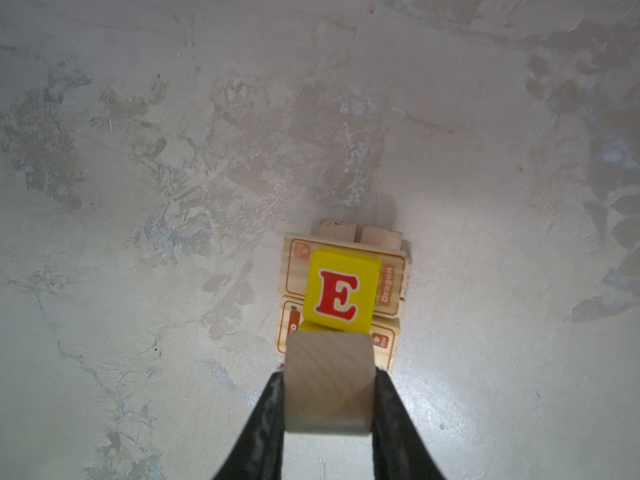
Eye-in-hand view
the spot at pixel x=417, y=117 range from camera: 18.5 cm
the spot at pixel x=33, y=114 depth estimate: 27.2 cm
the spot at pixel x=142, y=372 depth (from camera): 26.1 cm
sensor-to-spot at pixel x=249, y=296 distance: 22.8 cm
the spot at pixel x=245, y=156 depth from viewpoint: 21.9 cm
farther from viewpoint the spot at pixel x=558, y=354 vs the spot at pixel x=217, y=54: The spot at pixel x=217, y=54
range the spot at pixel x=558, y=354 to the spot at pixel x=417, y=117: 17.2 cm
